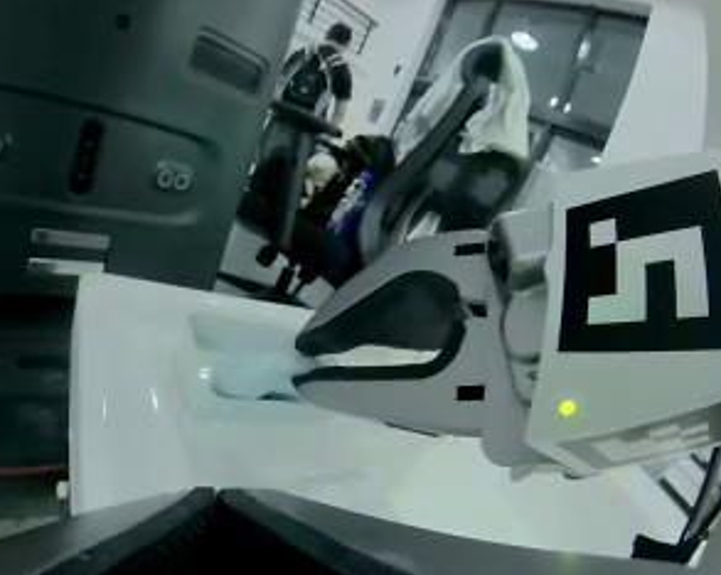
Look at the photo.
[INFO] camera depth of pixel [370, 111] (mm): 6651
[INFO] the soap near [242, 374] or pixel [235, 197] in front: soap near [242, 374]
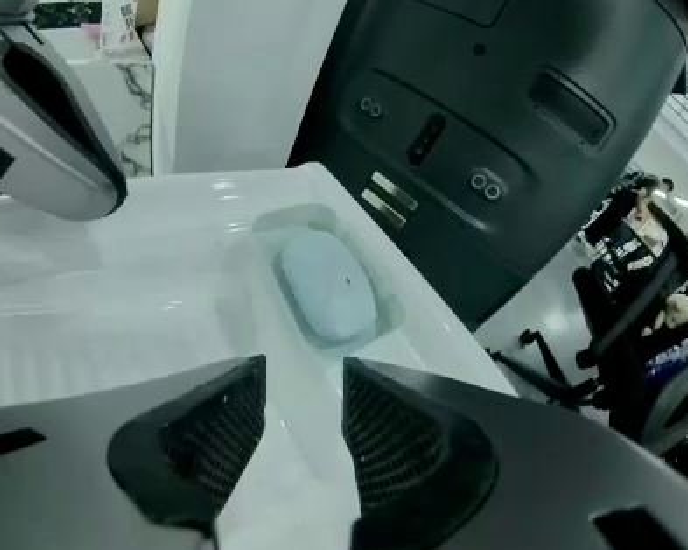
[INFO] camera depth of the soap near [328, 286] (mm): 180
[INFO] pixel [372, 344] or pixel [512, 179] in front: pixel [372, 344]
